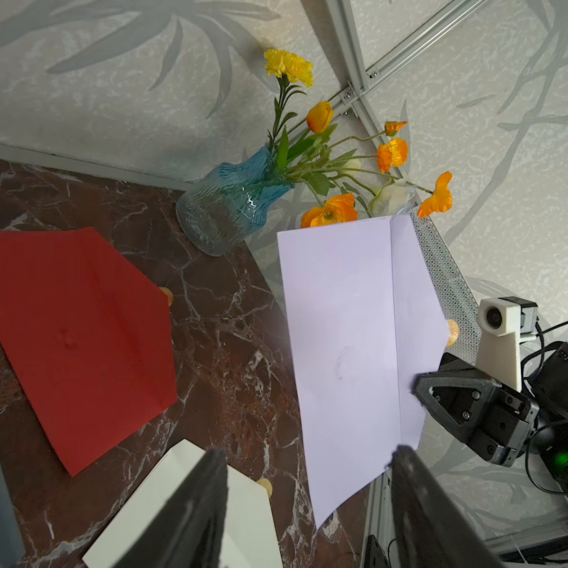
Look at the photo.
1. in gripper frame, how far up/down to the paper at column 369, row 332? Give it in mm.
Down 66 millimeters.
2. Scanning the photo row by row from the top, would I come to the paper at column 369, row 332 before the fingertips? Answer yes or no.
Yes.
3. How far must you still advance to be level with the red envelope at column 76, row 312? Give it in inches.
8.7 inches.
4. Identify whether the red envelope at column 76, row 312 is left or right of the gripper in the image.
Left.
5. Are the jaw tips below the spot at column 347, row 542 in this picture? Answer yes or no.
No.
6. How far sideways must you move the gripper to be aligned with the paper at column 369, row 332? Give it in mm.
Right 50 millimeters.
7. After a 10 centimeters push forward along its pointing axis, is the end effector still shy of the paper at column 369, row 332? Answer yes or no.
Yes.
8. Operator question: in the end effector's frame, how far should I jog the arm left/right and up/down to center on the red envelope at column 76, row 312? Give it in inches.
Left 9.5 inches, down 3.4 inches.
